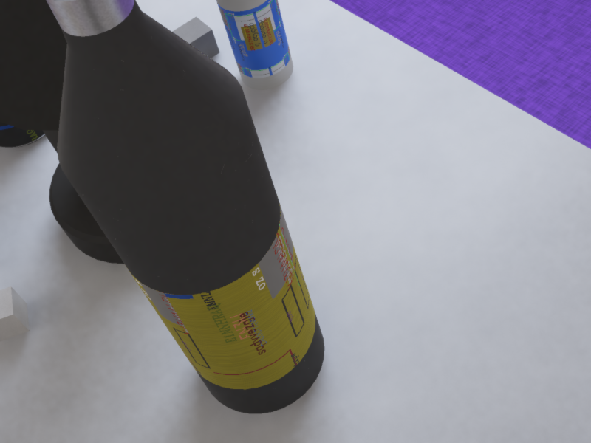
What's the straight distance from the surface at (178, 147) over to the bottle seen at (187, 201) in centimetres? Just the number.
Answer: 2.5
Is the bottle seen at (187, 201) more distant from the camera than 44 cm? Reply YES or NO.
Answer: NO
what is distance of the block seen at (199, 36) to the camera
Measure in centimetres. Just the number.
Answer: 69.4
